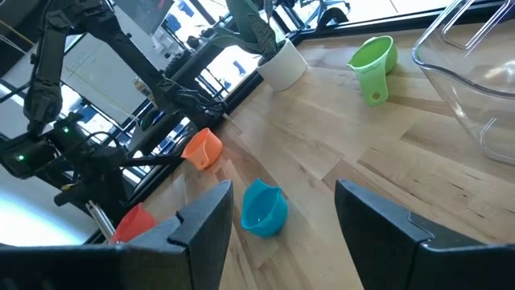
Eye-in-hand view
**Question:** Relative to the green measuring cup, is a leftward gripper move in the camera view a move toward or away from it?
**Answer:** away from

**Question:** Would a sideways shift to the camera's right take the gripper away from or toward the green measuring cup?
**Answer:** toward

